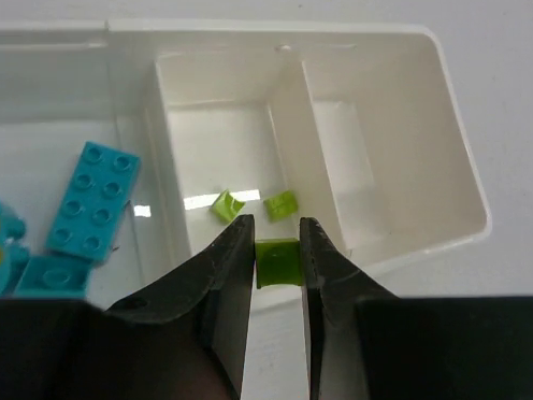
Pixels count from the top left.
- the blue brick seen at (102,180) width across (mm): 31
- further back: the blue brick seen at (102,180) or the lime-green brick seen at (277,255): blue brick
- the blue brick seen at (102,180) span (mm): 63
- the blue brick seen at (102,180) to the lime-green brick seen at (277,255) dist (mm): 147
